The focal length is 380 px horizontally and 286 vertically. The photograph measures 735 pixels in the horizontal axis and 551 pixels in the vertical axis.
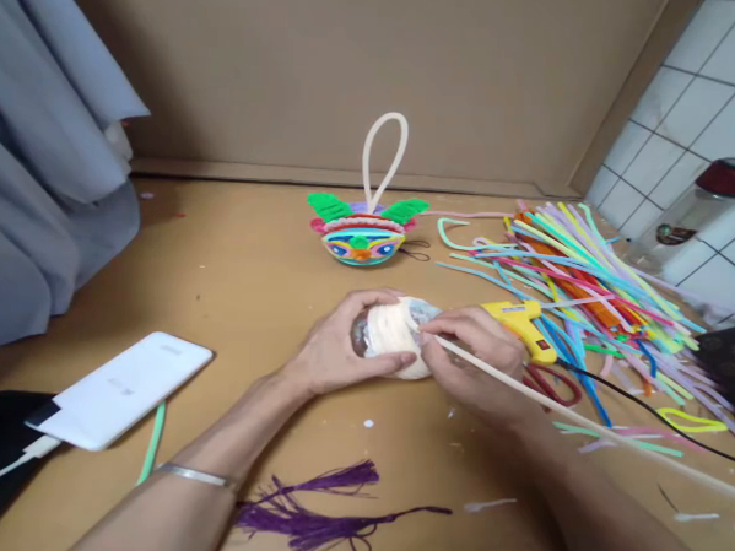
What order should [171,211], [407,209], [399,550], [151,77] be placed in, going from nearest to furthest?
[399,550] < [407,209] < [171,211] < [151,77]

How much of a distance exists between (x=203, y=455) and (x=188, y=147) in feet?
2.22

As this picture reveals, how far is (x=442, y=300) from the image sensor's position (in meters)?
0.48

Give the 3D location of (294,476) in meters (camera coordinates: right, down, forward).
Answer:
(-0.059, 0.218, 0.293)

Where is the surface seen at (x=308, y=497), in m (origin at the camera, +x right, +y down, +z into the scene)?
(-0.046, 0.231, 0.279)

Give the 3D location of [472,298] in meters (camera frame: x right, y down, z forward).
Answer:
(0.136, 0.041, 0.482)

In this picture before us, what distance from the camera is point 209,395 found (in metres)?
0.36

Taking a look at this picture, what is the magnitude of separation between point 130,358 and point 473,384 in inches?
12.25

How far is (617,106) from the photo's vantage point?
70.2 cm

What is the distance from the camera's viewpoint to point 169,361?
36.7 cm

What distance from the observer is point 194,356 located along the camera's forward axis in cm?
37.9

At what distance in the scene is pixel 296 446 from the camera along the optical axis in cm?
31.6

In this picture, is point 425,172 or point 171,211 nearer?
point 171,211

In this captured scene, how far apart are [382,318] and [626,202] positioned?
2.033 feet

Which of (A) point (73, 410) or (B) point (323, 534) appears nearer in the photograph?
(B) point (323, 534)

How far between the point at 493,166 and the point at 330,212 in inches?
19.18

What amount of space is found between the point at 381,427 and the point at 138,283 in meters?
0.37

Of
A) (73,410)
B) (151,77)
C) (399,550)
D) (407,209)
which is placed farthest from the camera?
(151,77)

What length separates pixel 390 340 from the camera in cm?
31.8

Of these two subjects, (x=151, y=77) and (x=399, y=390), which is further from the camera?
(x=151, y=77)

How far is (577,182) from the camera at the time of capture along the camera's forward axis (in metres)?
0.79

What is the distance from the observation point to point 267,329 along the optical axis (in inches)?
17.21

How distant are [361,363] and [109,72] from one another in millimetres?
544
